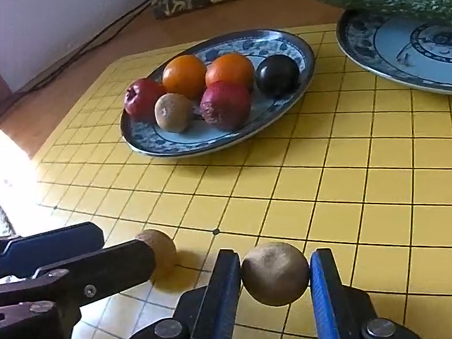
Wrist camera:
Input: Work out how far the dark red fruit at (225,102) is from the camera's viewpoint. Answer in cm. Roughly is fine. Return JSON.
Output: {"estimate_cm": 21}
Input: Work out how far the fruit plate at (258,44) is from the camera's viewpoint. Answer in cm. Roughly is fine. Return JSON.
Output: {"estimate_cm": 29}
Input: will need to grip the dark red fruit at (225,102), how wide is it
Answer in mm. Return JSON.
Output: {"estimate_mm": 30}
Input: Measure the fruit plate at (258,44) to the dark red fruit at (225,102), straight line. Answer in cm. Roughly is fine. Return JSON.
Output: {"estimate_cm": 11}
